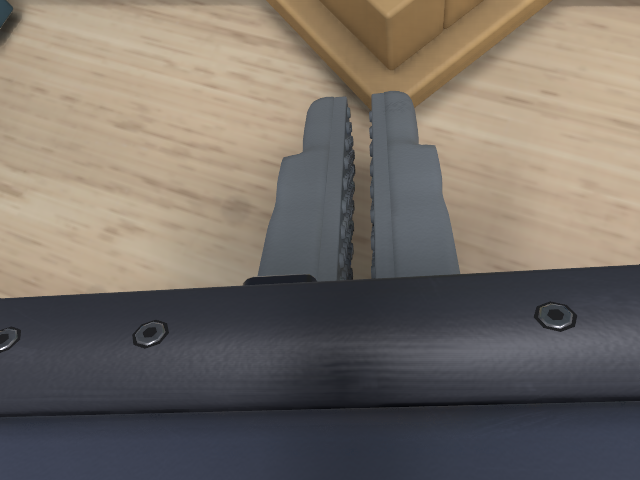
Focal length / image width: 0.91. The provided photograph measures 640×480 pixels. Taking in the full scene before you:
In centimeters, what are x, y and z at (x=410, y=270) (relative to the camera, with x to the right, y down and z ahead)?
(1.5, 0.5, 9.7)

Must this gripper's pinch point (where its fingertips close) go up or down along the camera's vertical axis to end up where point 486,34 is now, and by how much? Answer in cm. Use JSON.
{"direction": "up", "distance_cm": 3.5}

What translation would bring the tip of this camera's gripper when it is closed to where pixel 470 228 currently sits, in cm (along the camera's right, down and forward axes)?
(3.9, 2.7, 3.7)

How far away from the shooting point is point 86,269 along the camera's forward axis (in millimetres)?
214

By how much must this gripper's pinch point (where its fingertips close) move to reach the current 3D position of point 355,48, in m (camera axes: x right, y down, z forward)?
(0.000, -0.033, 0.034)

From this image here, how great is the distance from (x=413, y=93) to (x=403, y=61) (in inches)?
0.43

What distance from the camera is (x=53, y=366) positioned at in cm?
7.4

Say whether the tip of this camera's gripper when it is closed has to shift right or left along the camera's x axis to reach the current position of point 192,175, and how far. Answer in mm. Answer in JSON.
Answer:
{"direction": "left", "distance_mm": 59}

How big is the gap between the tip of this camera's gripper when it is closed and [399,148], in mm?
35

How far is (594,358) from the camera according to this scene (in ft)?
0.211

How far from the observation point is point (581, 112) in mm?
203

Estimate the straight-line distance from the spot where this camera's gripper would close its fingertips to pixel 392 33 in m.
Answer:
0.033

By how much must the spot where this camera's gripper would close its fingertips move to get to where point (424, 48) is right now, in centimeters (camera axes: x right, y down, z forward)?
(2.2, -3.1, 3.0)

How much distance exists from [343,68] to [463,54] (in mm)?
39

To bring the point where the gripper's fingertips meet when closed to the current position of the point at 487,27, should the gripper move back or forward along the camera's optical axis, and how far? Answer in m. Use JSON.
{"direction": "forward", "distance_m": 0.028}

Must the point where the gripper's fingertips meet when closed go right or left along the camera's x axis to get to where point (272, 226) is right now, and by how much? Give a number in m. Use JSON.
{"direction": "left", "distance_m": 0.021}

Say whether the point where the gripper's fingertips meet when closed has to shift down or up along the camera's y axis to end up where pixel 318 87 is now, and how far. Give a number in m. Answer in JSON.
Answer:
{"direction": "up", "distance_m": 0.027}

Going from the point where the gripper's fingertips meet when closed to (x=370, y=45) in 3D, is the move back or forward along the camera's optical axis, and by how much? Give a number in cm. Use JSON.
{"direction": "forward", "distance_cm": 2.7}

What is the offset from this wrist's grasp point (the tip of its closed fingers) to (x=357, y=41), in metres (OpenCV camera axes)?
(0.001, -0.035, 0.034)

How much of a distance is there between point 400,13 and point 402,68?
0.026 m
